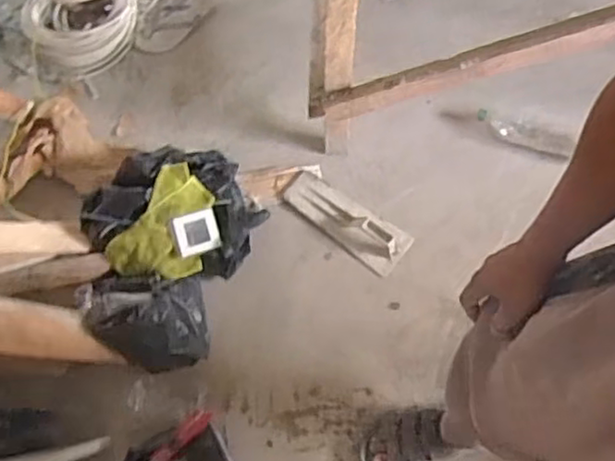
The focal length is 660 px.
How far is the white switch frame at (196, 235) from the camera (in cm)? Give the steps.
Endpoints: (175, 240), (218, 227)
Actual span ~ 9.8 cm
Span in pixels = sqrt((218 - 175)**2 + (240 - 227)**2) = 45 px
Depth = focal length * actual span / span in pixels = 660 * 9.8 / 45 = 143.7 cm
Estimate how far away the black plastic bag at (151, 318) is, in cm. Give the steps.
Endpoints: (81, 322), (207, 322)
Actual span ~ 25.9 cm
Span in pixels = 207 - 81 = 126 px
Depth = focal length * actual span / span in pixels = 660 * 25.9 / 126 = 135.7 cm
